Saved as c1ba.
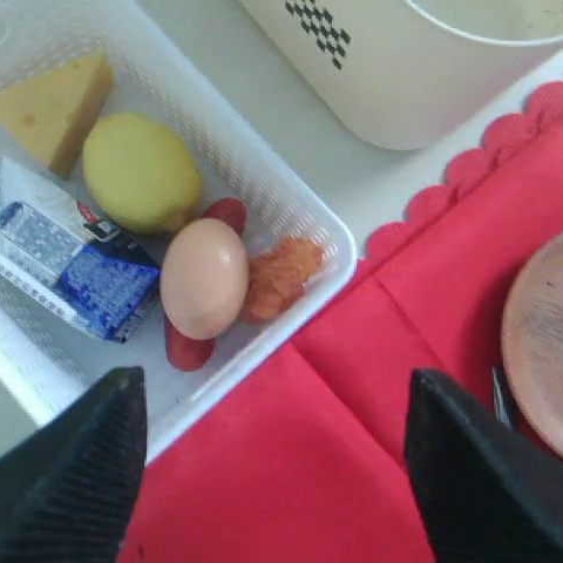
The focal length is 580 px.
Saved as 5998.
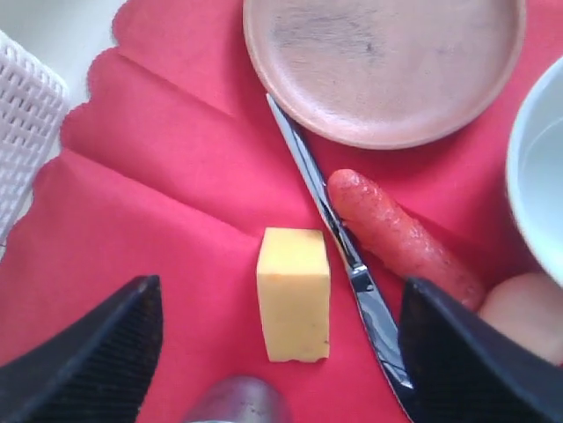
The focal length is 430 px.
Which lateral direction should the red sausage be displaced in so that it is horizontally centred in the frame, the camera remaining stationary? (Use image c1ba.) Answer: right
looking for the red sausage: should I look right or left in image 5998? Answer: right
